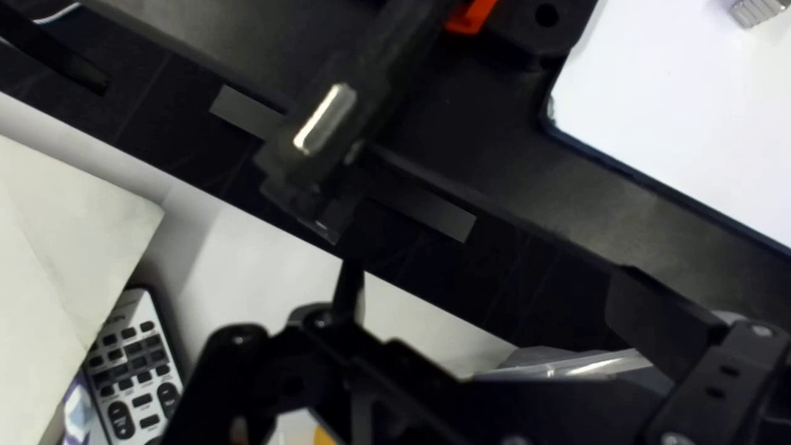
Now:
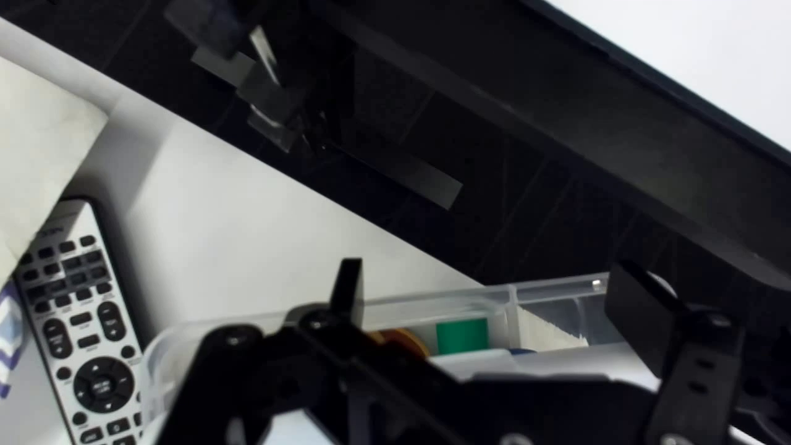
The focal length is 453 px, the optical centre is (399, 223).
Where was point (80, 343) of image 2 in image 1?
[142, 424]
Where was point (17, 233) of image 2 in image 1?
[86, 326]
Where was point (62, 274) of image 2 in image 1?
[124, 359]
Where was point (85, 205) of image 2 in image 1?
[144, 293]
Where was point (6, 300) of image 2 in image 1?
[77, 389]
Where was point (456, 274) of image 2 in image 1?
[487, 335]
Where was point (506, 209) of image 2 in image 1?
[520, 239]
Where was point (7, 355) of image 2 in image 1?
[79, 440]
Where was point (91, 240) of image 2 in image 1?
[150, 325]
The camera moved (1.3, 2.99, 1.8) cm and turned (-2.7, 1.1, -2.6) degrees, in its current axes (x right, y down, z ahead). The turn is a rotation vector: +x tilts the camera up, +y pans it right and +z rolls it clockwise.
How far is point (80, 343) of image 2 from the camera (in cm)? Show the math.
Match in image 1: (142, 424)
Lens distortion: small
Without the rotation = (142, 424) rotated by (2.7, -1.1, 2.6) degrees = (127, 389)
Shift in x = 127 - 80 = 47 px
Pixels from centre = 127 - 399 = -272 px
Depth = (focal length * move right - pixels from centre * move ahead) / shift = (453 * 1.3 - (-272) * 1.8) / 47 = (588.9 - (-489.6)) / 47 = 1078.5 / 47 = 22.9 cm
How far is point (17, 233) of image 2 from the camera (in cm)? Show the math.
Match in image 1: (86, 326)
Lens distortion: small
Without the rotation = (86, 326) rotated by (2.7, -1.1, 2.6) degrees = (72, 291)
Shift in y = 291 - 233 = 58 px
Pixels from centre = 291 - 223 = 68 px
Depth = (focal length * move down - pixels from centre * move ahead) / shift = (453 * 2.99 - 68 * 1.8) / 58 = (1354.47 - 122.4) / 58 = 1232.07 / 58 = 21.2 cm
